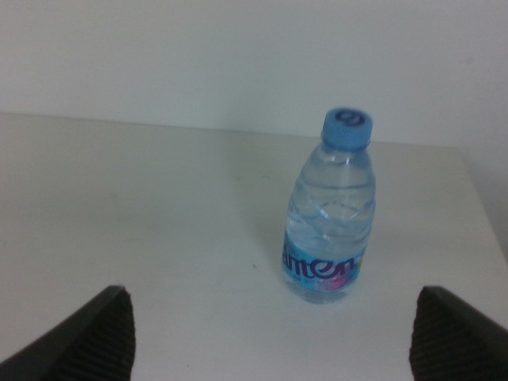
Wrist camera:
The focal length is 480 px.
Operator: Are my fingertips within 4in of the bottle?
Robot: No
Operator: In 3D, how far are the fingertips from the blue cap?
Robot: That's about 7.8in.
